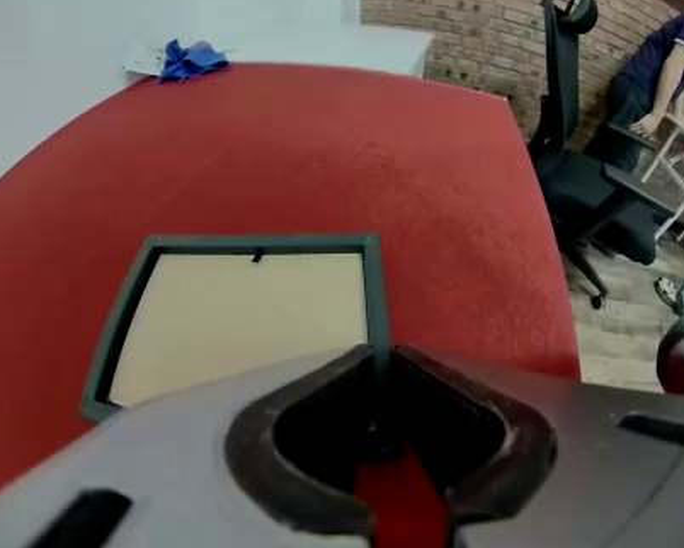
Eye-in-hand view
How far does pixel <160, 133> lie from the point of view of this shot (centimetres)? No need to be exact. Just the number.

26

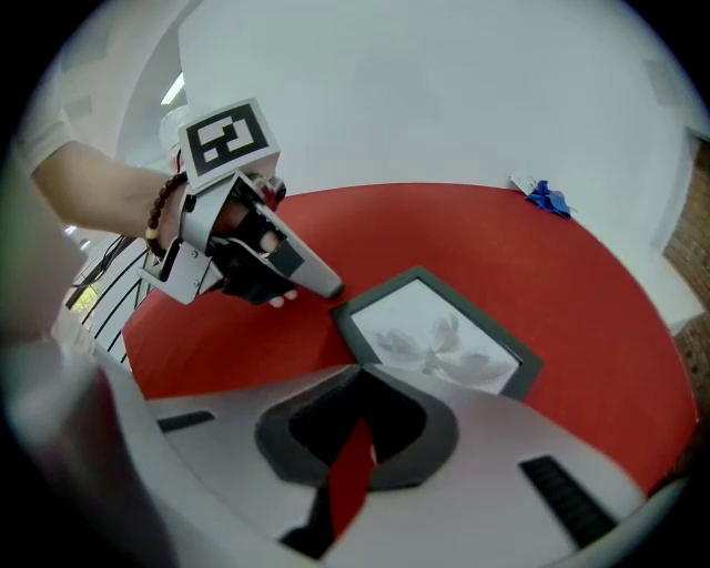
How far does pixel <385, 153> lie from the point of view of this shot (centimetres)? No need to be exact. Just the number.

51

